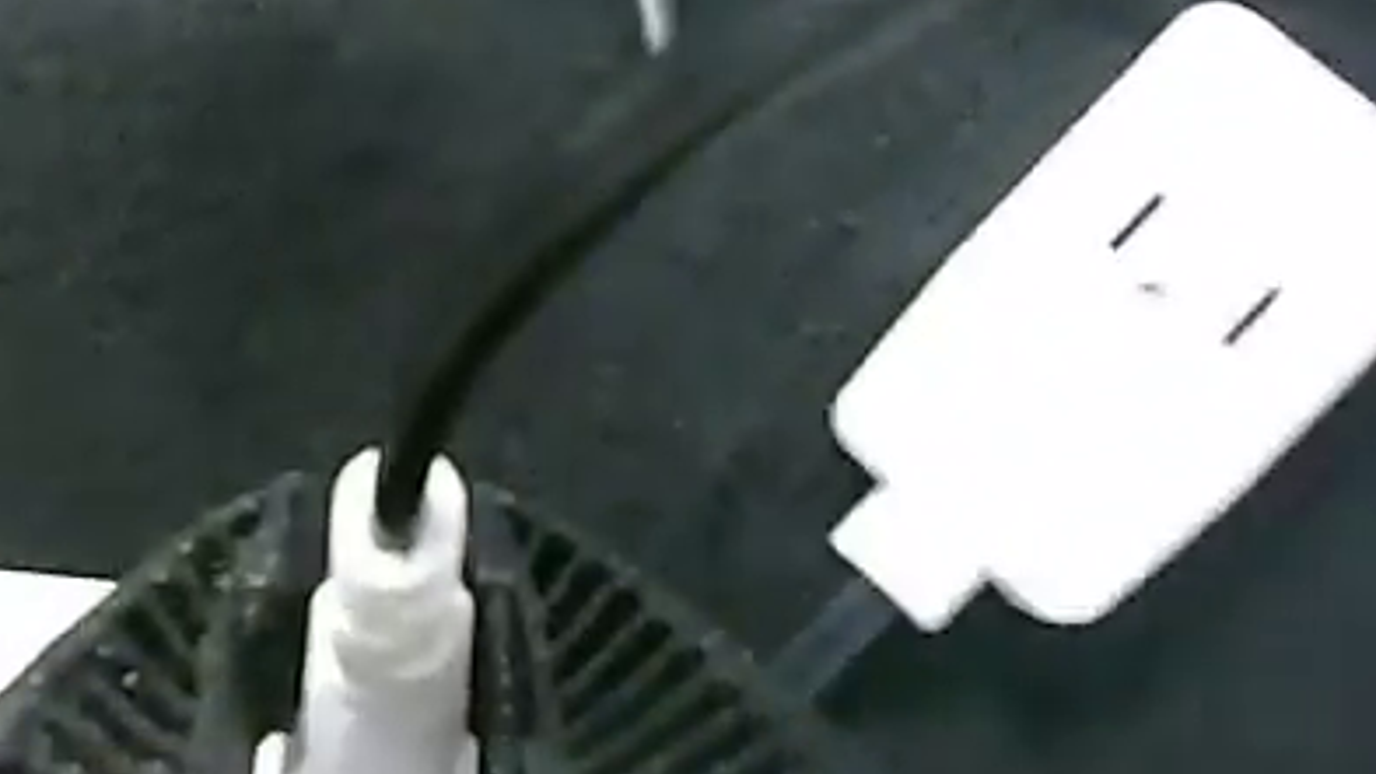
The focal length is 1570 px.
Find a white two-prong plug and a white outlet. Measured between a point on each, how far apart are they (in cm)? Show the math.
White two-prong plug: at (362, 747), depth ≈ 12.1 cm
White outlet: at (1160, 358), depth ≈ 14.2 cm
Difference in the image plane ≈ 7.5 cm
Depth difference = 14.2 - 12.1 = 2.1 cm
Total distance = √(difference in the image plane² + depth difference²) = √(7.5² + 2.1²) = 7.8 cm
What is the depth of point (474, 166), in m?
0.16
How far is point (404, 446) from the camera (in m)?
0.11
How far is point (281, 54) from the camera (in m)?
0.16
